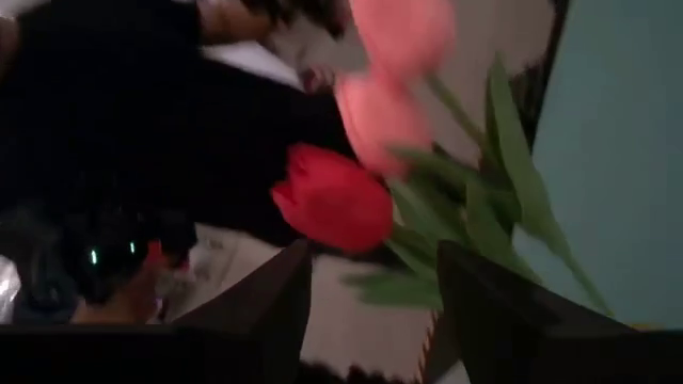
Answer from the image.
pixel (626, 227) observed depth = 0.326 metres
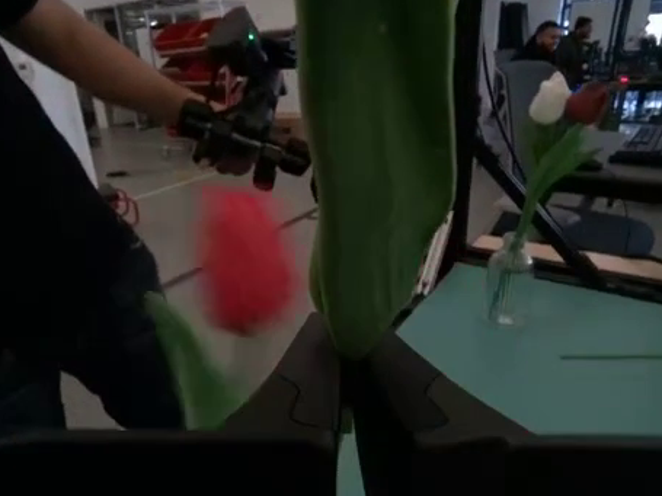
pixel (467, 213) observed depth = 0.819 metres
